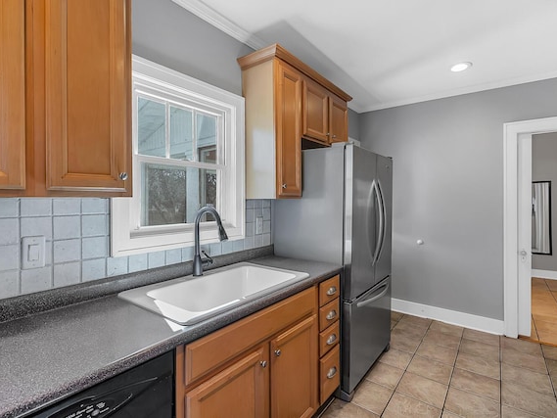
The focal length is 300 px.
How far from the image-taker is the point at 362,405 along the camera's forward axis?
1933mm

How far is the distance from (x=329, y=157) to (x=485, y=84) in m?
2.07

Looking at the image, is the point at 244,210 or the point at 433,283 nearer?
the point at 244,210

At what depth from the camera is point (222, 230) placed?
67.7 inches

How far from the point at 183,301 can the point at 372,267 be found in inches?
53.7

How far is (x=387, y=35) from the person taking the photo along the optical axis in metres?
2.07

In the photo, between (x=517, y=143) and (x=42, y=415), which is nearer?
(x=42, y=415)

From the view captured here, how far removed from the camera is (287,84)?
6.69 feet

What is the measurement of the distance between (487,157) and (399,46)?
152 cm

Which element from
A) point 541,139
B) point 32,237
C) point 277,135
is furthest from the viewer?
point 541,139

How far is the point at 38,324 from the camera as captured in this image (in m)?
1.11

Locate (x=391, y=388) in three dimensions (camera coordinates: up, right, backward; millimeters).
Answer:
(-1277, 805, -2095)

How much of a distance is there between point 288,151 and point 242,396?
145 centimetres

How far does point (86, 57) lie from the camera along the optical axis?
1027 mm

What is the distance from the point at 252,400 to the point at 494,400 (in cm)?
174

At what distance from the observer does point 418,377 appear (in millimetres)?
2208

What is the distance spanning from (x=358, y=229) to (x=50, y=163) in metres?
1.68

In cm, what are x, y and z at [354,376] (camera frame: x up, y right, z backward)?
(-115, 53, -203)

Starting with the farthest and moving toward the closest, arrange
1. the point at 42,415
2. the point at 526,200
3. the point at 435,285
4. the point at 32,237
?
1. the point at 435,285
2. the point at 526,200
3. the point at 32,237
4. the point at 42,415

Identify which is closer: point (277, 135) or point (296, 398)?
point (296, 398)

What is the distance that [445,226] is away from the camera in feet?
10.3

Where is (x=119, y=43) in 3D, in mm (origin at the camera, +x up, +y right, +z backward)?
(613, -586, -1118)

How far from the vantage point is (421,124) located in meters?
3.28
